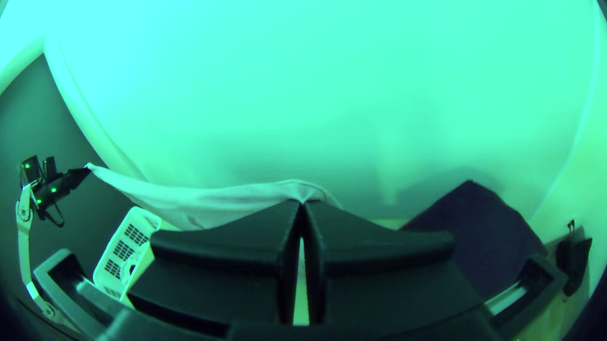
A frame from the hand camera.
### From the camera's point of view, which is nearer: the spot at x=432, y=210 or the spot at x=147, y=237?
The spot at x=432, y=210

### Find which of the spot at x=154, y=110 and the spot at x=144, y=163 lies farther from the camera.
The spot at x=144, y=163

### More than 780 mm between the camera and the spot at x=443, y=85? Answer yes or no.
No

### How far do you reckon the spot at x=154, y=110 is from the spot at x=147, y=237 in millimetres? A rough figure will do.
Roughly 891 mm

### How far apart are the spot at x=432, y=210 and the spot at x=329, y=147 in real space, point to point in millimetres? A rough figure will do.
Roughly 257 mm

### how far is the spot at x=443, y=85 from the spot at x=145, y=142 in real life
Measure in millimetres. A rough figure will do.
Roughly 980 mm

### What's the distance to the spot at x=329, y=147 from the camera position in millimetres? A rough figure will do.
Roughly 480 mm

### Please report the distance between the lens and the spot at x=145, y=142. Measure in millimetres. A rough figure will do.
Roughly 712 mm

